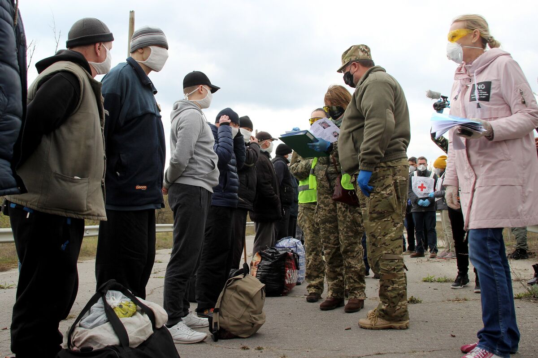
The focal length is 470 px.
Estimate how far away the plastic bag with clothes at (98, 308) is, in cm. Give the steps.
Endpoints: (82, 328), (121, 292)
Physical span ≈ 29.4 cm
Span in pixels = sqrt((121 - 82)^2 + (328 - 292)^2) = 53 px
Depth = focal length * physical span / span in pixels = 470 * 29.4 / 53 = 260.7 cm
